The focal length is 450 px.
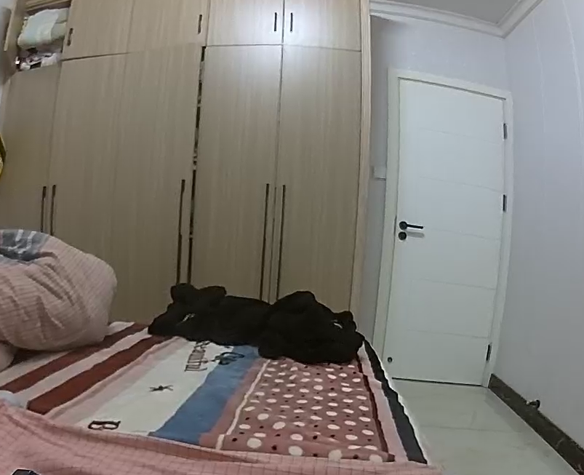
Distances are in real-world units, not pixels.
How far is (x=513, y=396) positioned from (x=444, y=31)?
245.1 centimetres

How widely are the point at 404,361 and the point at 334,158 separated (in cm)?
142.6

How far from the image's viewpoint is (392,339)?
2.83m

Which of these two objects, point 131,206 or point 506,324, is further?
point 506,324

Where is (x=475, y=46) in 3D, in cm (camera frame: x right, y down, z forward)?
(131.4, -142.3, 282.3)

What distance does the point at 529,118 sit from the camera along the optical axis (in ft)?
8.29

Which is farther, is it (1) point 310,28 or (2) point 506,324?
(2) point 506,324

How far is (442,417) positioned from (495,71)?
7.669ft

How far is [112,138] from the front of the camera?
2.27 metres

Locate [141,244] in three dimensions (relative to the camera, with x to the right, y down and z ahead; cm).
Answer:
(-78.1, 2.1, 225.8)

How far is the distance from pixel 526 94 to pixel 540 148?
1.396 feet

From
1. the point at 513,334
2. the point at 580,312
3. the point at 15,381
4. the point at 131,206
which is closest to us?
the point at 15,381

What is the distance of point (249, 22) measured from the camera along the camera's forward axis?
89.67 inches

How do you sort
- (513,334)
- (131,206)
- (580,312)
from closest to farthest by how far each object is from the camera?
(580,312), (131,206), (513,334)

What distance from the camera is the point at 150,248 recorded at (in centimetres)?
225.6

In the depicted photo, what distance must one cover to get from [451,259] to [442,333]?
490mm

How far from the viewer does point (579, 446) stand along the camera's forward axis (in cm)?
157.9

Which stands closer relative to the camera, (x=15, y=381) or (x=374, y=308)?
(x=15, y=381)

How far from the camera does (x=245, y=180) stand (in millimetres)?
2260

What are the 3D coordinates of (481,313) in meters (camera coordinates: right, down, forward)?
(1.286, 0.448, 2.799)

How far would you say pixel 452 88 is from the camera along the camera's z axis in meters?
2.83

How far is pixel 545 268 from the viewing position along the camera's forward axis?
2.27 metres

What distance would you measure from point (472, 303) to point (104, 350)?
2422 millimetres
